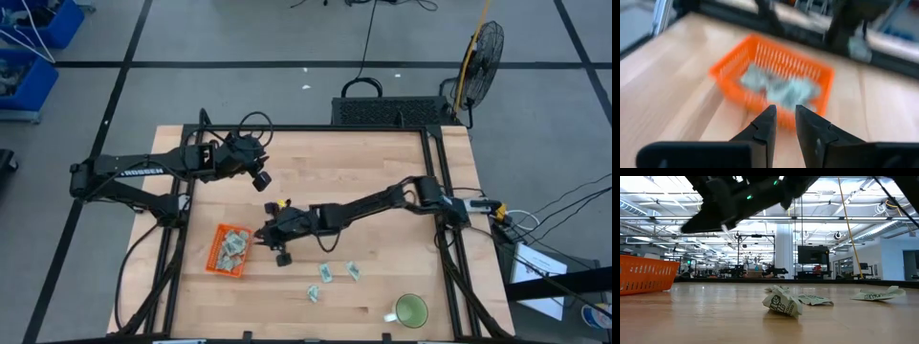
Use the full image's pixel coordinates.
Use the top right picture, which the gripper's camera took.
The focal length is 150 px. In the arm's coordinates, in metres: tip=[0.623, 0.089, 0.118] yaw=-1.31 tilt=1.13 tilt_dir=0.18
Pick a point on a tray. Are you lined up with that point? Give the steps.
Tray: at (774, 79)
Where the gripper would land if it went straight down: (764, 161)
Gap right in the image ≈ 0.011 m
Gap up in the image ≈ 0.128 m
Image right, in the arm's axes = (cos(yaw), sin(yaw)) = (cos(-1.31), sin(-1.31)) = (0.258, -0.966)
Image up, in the arm's axes = (-sin(yaw), cos(yaw)) = (0.966, 0.258)
Move = gap right × image right + gap up × image up = 0.011 × (0.258, -0.966) + 0.128 × (0.966, 0.258) = (0.126, 0.022) m
Target = tip + move = (0.623, 0.089) + (0.126, 0.022) = (0.749, 0.111) m
Distance to move = √(0.126² + 0.022²) = 0.128 m
Lined up (within 0.02 m)? 0.128 ≥ 0.02, so no
